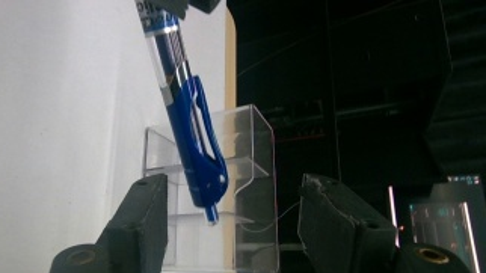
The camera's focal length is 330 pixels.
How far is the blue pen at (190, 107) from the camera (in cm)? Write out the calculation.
Physical size: about 1.3 cm
Endpoints: (169, 114), (205, 103)
Size in pixels = sqrt((205 - 169)^2 + (114 - 103)^2) = 38 px
Distance = focal length * physical size / size in pixels = 330 * 1.3 / 38 = 11.3 cm
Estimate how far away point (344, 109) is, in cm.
195.2
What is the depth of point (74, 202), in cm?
21.5
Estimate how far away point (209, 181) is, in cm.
12.0
